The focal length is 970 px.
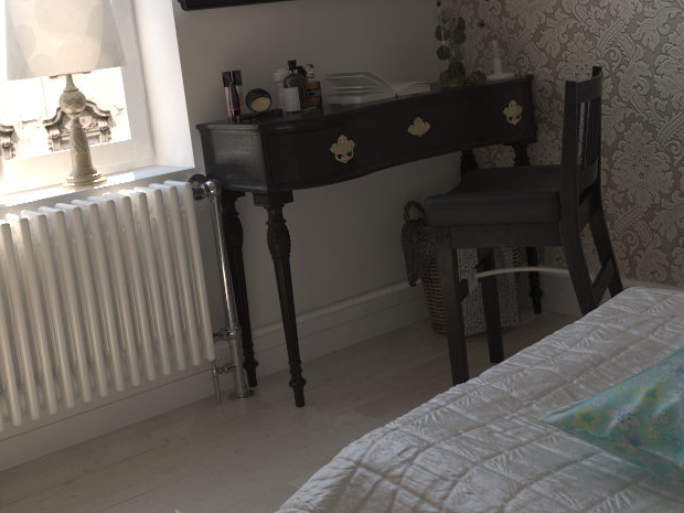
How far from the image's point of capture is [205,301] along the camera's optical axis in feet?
9.18

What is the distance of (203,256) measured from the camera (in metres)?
2.96

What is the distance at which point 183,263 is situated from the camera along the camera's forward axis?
2.74m

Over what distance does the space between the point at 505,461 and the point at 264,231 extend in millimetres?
1941

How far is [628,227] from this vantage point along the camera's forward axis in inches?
122

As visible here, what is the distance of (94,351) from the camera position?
8.58 ft

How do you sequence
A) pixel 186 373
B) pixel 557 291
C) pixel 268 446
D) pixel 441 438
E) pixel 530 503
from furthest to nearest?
1. pixel 557 291
2. pixel 186 373
3. pixel 268 446
4. pixel 441 438
5. pixel 530 503

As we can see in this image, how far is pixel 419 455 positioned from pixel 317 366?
6.22 feet

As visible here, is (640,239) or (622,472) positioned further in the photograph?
(640,239)

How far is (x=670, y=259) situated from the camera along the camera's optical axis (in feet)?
9.88

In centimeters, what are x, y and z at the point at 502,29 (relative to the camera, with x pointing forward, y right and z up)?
(330, 55, 78)

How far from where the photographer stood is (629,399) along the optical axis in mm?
1134

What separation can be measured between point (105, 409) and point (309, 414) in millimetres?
580

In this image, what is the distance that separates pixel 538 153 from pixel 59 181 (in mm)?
1582

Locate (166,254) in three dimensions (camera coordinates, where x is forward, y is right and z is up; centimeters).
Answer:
(270, -49, 1)

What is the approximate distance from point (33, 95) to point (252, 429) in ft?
3.82

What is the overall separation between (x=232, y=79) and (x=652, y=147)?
1291 millimetres

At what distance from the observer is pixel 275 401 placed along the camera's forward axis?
2921mm

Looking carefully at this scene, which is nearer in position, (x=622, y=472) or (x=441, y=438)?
(x=622, y=472)

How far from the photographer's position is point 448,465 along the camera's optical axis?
124 cm

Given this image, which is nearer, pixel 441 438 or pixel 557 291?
pixel 441 438

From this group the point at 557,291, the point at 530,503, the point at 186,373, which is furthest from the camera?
the point at 557,291

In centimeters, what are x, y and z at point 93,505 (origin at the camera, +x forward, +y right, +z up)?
(240, -60, -59)
